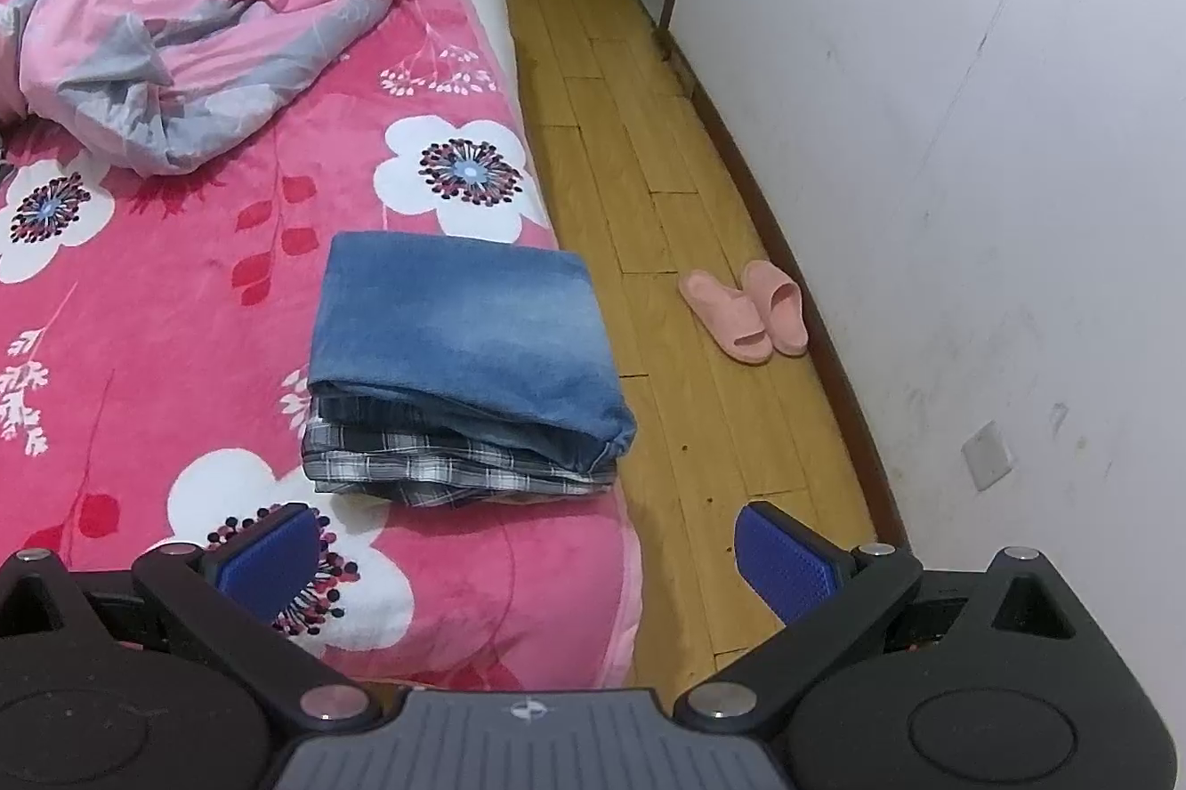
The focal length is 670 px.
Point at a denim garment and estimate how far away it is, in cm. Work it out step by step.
Location: (482, 337)
Edges: (318, 308), (616, 371)
Apparent size = √((616 - 318)² + (371 - 308)²) = 305 px
True size ≈ 24.1 cm
Distance from the camera = focal length · true size / apparent size = 670 · 24.1 / 305 = 52.9 cm
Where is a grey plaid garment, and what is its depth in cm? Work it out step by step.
Location: (418, 470)
Edges: (303, 440), (556, 497)
Apparent size = √((556 - 303)² + (497 - 440)²) = 259 px
True size ≈ 20.2 cm
Distance from the camera = focal length · true size / apparent size = 670 · 20.2 / 259 = 52.3 cm
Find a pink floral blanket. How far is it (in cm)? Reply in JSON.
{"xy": [116, 325], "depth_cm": 63.0}
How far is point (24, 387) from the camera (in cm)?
56.8
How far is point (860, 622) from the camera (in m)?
0.07
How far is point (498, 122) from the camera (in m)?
0.90
